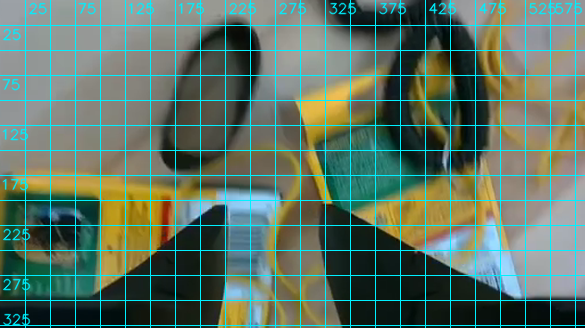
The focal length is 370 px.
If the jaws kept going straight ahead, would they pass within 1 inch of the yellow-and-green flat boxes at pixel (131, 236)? no
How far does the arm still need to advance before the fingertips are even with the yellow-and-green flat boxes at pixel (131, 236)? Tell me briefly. Roughly 0.7 inches.
